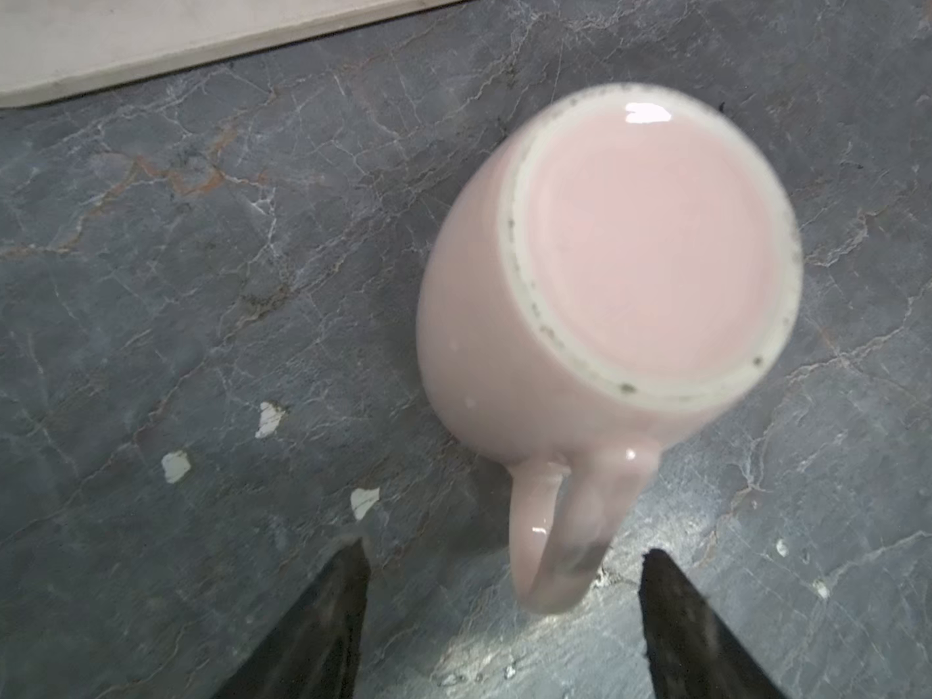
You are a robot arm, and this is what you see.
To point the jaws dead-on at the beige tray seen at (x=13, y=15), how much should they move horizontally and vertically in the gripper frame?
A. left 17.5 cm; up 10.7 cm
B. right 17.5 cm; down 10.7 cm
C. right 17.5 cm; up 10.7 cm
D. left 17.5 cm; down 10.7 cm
A.
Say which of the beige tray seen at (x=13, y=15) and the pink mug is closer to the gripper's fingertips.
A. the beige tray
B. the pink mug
B.
